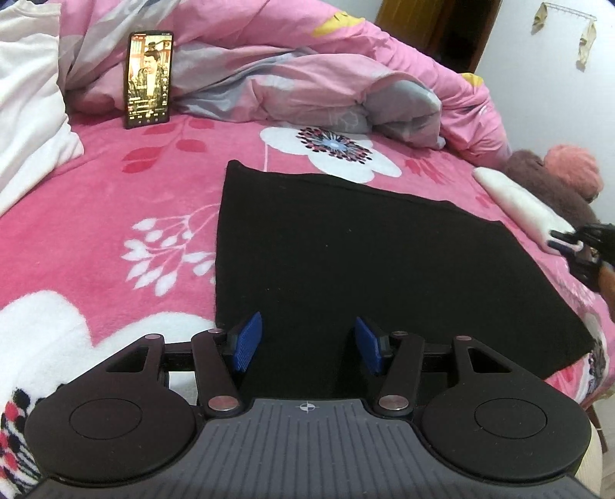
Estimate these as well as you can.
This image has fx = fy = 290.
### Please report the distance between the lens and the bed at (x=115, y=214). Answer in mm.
193 mm

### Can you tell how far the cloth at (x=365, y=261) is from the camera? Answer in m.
0.234 m

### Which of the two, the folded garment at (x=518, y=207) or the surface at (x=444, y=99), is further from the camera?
the surface at (x=444, y=99)

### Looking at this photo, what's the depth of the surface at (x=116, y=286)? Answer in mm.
147 mm

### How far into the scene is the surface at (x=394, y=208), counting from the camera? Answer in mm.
325 mm

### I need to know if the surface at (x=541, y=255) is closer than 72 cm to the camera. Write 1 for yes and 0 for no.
1

